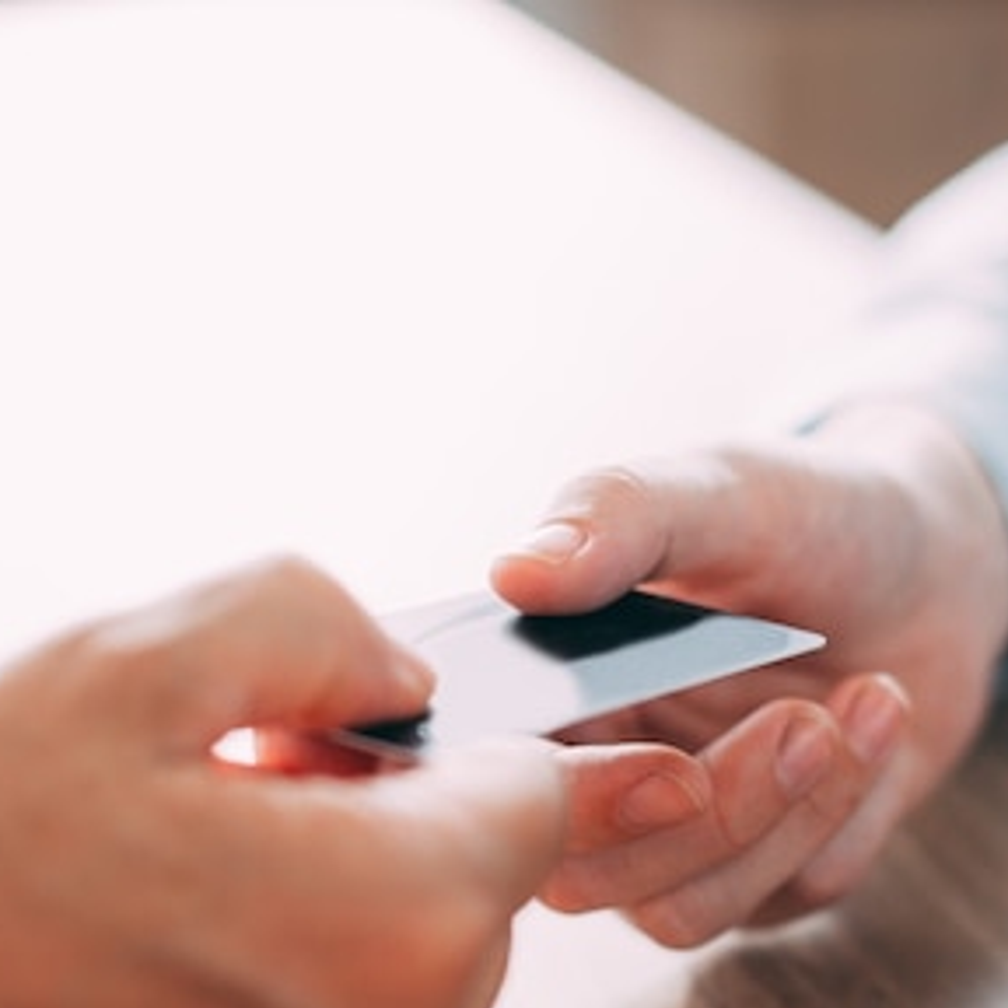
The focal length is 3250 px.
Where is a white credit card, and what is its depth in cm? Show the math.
Pixel: (565, 663)
Endpoints: (337, 733), (820, 635)
Size in pixels = √((820 - 337)² + (733 - 635)²) = 493 px
True size ≈ 7.2 cm
Depth = focal length × true size / size in pixels = 3250 × 7.2 / 493 = 47.5 cm
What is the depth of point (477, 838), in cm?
42.3
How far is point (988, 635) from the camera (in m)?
0.60
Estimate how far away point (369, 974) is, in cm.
41.2
